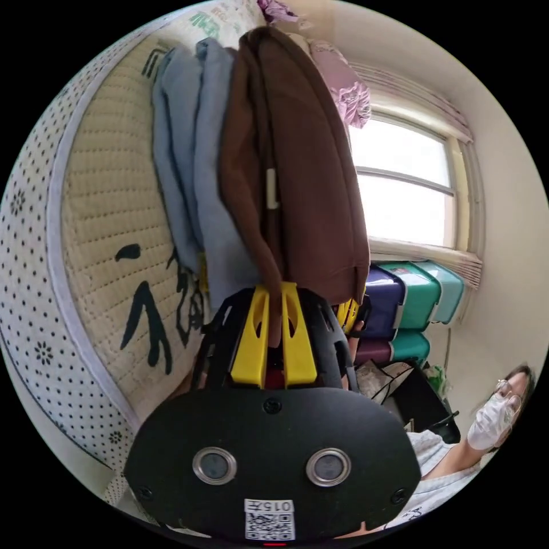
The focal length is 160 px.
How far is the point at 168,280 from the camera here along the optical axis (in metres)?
0.121

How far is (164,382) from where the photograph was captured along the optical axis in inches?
4.03

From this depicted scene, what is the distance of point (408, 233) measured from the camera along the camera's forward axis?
1.153 m

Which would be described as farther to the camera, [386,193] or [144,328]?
[386,193]

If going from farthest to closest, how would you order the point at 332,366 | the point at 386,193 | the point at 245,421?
the point at 386,193 > the point at 332,366 > the point at 245,421

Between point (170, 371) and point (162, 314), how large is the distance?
0.176 ft

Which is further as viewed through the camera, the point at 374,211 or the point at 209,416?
the point at 374,211

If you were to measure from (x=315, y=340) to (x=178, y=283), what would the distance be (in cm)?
12.8

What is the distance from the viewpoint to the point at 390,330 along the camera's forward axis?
72.1 cm

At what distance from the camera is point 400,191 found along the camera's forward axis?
106.5 centimetres

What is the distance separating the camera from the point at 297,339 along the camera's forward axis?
0.251 feet

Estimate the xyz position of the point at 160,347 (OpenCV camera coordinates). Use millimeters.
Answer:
(-96, 56, 105)

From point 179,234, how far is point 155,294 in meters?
0.054

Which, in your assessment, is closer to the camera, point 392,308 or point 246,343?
point 246,343

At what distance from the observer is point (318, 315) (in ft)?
0.291

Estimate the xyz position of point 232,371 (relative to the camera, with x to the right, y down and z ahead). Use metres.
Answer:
(-0.019, 0.040, 0.062)

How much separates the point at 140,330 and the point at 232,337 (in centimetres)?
7.9

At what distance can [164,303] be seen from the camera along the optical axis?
0.379 feet

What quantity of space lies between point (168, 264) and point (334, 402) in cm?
14.9

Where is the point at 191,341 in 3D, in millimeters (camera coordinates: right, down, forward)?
(-89, 63, 146)

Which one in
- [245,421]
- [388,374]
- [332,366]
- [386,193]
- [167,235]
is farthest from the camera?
[386,193]

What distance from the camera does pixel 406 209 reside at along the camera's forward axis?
3.608ft

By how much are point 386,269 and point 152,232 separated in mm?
1114
